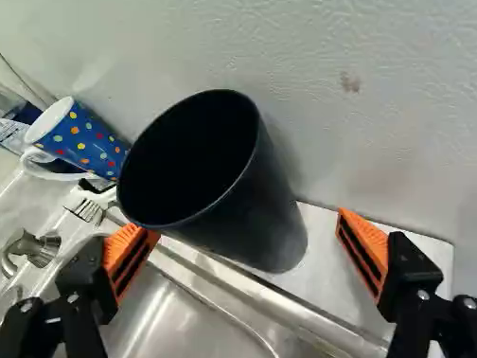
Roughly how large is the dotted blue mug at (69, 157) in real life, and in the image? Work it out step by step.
Real size ≈ 12.8 cm
Endpoints: (53, 179), (99, 118)
Size in the image = √((99 - 53)² + (179 - 118)²) = 76 px
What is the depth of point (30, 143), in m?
0.309
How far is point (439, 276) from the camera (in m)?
0.101
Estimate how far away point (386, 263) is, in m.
0.117
